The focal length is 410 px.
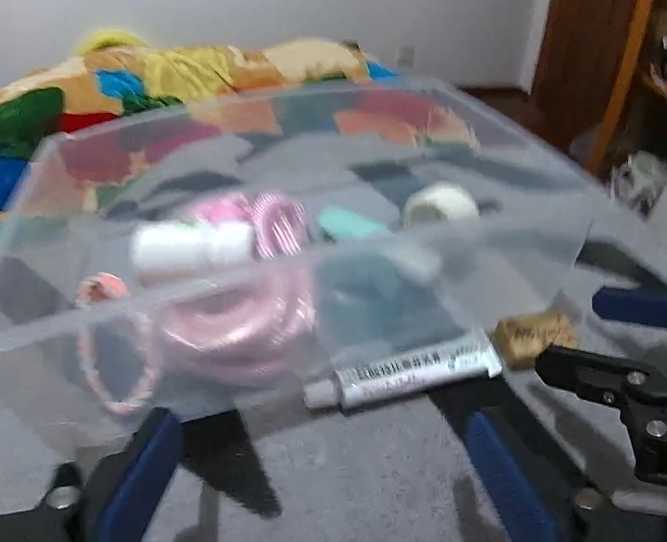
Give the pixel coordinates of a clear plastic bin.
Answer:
(581,235)

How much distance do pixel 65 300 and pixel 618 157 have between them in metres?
1.668

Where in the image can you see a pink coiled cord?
(282, 222)

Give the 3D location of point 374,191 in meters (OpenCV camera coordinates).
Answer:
(0.028, -0.055, 0.285)

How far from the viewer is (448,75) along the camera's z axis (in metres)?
2.015

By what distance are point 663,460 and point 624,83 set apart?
1.431 m

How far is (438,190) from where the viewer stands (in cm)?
21.3

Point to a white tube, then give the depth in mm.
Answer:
[413,376], 160 mm

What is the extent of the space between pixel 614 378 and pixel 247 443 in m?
0.141

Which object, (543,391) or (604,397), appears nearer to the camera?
(604,397)

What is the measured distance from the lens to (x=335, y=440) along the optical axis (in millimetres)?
149

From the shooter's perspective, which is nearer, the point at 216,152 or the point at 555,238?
the point at 555,238

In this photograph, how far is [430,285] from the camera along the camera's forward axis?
0.147 metres

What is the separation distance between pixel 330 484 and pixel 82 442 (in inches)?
3.98

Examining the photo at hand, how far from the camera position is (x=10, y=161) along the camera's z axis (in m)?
0.471

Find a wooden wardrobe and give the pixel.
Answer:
(614,3)

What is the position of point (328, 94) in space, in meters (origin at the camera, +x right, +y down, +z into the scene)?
(-0.003, -0.111, 0.243)

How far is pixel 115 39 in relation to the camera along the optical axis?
1.226 m

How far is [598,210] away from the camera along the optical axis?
0.522 ft

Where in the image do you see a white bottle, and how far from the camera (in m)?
(191, 249), 0.155 m

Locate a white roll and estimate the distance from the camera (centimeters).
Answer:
[443,205], 20.5 centimeters

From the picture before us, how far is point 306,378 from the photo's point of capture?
161mm

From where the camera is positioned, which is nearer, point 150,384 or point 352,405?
point 150,384
